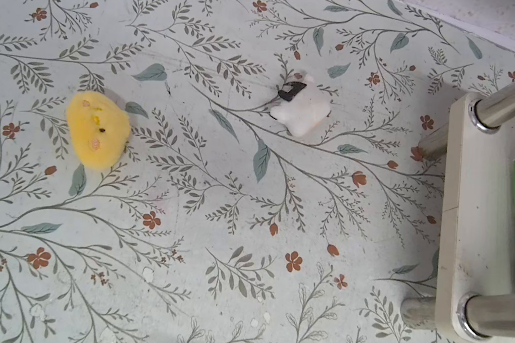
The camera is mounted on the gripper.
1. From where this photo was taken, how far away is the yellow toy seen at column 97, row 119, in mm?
269 mm
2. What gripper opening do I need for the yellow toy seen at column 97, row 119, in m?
0.046 m
